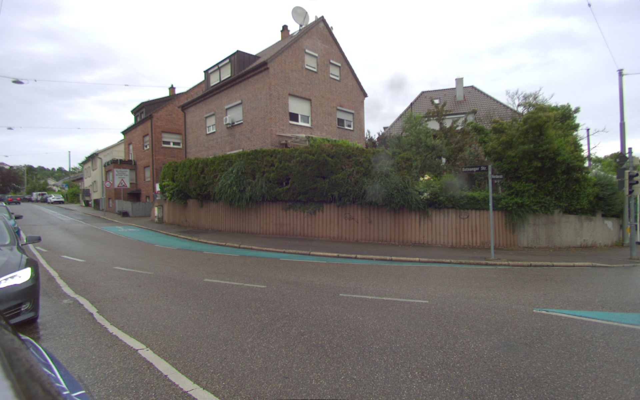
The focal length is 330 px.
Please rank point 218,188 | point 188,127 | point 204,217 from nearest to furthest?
1. point 218,188
2. point 204,217
3. point 188,127

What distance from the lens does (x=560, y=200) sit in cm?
1462

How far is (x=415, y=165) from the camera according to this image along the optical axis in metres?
15.7

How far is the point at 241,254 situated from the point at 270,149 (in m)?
5.97

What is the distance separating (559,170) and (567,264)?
200 inches

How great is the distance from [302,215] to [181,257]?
6.07m

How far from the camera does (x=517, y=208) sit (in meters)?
14.2

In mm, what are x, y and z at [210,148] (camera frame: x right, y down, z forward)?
(-7110, -3320, 22656)

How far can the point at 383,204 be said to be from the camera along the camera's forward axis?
14.2 m

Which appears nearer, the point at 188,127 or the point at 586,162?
the point at 586,162

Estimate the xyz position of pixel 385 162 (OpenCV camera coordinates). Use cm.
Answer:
(296, -151, 1401)

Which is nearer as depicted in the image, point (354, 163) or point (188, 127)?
point (354, 163)

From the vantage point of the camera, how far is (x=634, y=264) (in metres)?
10.5

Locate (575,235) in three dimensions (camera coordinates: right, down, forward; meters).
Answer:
(11.75, 1.60, 15.01)

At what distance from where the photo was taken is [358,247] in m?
12.8

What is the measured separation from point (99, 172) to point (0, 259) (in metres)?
42.3

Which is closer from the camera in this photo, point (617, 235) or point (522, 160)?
point (522, 160)

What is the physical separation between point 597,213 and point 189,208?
68.8ft

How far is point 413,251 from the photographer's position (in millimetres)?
12026

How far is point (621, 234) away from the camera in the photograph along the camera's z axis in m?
17.0

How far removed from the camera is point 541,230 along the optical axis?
47.6 feet

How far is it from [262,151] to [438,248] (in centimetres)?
865

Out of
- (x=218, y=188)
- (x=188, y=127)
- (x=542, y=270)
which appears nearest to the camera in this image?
(x=542, y=270)
